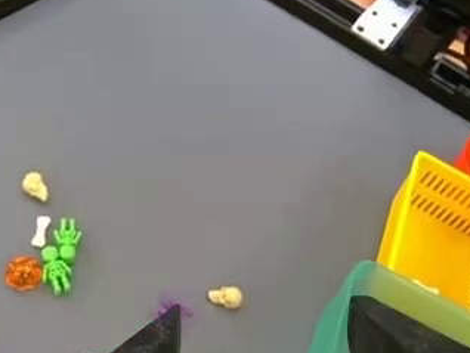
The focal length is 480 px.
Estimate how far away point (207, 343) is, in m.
0.34
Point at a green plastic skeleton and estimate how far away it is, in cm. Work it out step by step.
Position in the image: (55, 275)
Endpoints: (56, 247), (58, 294)
Apparent span = √((58 − 56)² + (294 − 247)²) = 47 px
Actual span ≈ 3.4 cm
Distance = focal length × actual span / apparent span = 480 × 3.4 / 47 = 34.7 cm
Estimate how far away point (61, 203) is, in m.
0.37
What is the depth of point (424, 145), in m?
0.53
